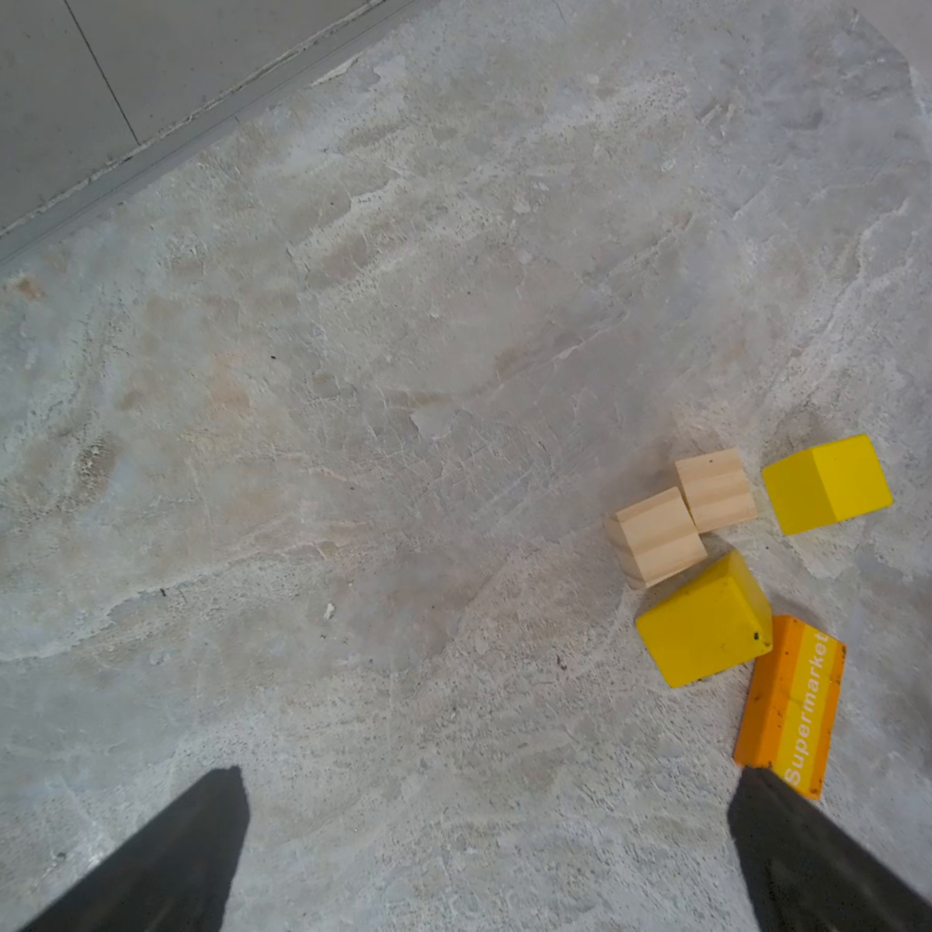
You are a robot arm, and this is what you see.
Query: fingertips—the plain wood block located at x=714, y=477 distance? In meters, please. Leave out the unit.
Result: 0.168
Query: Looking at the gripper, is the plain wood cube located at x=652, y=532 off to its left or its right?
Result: right
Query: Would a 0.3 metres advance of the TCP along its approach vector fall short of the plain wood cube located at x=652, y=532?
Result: Nope
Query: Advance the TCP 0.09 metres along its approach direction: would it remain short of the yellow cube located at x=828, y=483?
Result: Yep
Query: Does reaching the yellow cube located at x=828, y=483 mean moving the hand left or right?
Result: right
